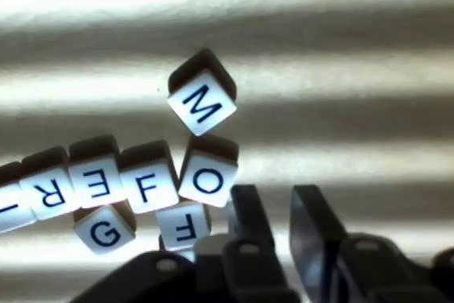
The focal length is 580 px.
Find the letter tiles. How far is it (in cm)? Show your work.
Pixel: (148, 187)
Endpoints: (139, 145), (158, 209)
Span in the image = sqrt((158 - 139)**2 + (209 - 145)**2) = 67 px
Physical span ~ 2.6 cm
Depth = focal length * physical span / span in the image = 580 * 2.6 / 67 = 22.5 cm
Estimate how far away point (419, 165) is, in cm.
21.9
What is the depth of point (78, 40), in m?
0.21
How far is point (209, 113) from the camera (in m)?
0.21
